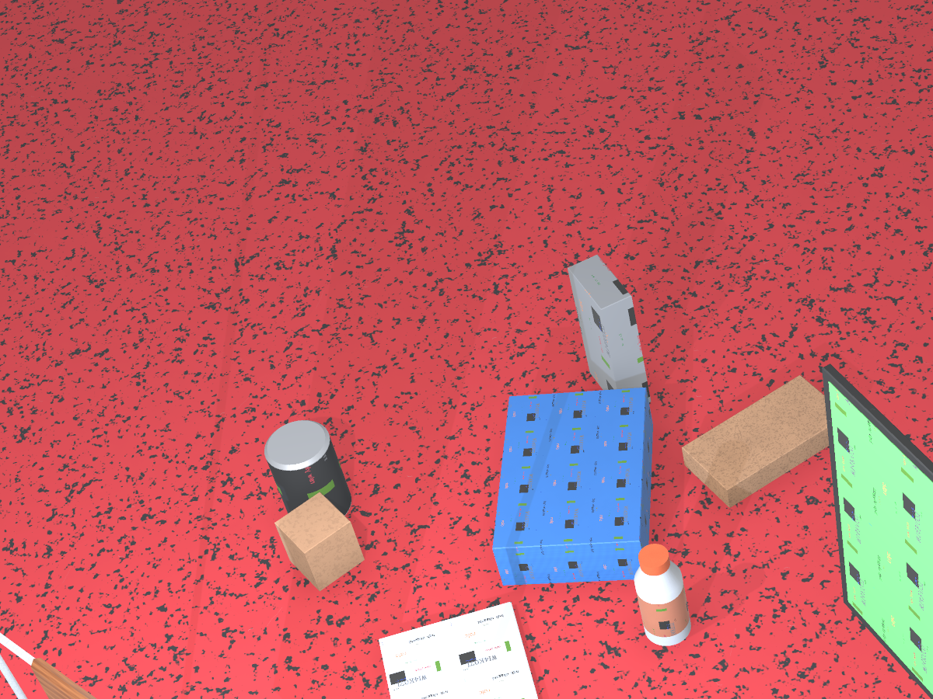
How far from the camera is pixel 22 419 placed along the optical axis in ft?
7.664

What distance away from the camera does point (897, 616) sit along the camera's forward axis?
161.9 centimetres

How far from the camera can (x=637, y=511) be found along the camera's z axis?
6.402 ft

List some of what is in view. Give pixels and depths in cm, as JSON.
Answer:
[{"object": "can", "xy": [306, 465], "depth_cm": 203.1}, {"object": "bottle", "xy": [662, 596], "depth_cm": 184.5}]

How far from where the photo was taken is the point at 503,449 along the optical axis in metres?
2.052

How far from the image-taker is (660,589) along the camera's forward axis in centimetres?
184.2

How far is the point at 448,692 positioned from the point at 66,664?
0.440 meters

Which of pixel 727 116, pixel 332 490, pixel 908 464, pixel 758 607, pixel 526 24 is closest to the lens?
pixel 908 464

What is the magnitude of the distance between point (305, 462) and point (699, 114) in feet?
2.645

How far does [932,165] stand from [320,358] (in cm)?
79.9

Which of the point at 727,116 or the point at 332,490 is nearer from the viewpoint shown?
the point at 332,490

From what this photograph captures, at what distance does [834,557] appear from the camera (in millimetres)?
1939

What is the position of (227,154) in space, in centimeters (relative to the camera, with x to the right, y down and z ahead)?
(-33.8, -27.5, 264.8)

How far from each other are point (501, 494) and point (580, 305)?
0.799 feet

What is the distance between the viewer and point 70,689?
139.2cm

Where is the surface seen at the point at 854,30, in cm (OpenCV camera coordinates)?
(53.1, -43.7, 256.9)

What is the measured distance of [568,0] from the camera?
2.755 m

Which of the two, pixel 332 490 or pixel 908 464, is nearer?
pixel 908 464
